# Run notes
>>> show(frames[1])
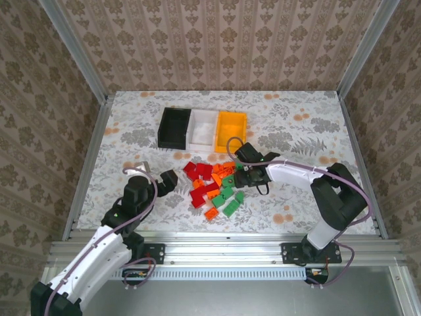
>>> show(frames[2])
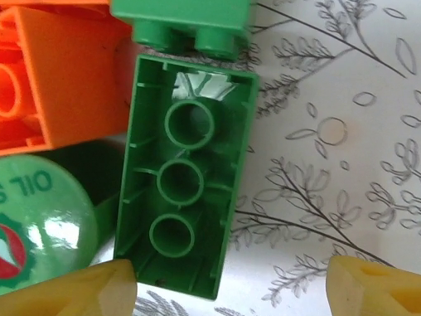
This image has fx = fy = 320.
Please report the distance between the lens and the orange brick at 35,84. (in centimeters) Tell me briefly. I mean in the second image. Around 7.3 cm.
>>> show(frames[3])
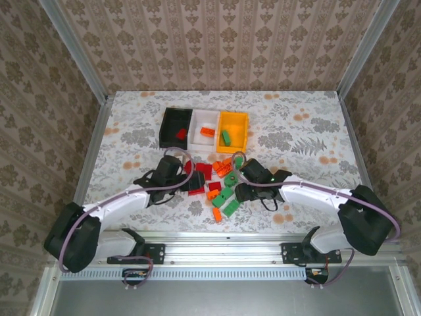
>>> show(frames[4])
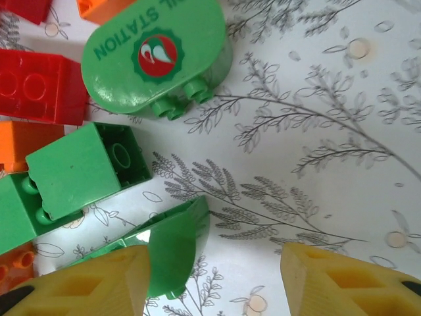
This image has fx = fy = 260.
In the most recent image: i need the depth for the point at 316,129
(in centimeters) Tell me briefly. Somewhere near 12.1 cm.
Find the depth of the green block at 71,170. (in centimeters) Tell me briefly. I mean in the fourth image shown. 11.0 cm, roughly.
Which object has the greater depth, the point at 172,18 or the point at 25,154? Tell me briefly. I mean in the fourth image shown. Probably the point at 25,154.
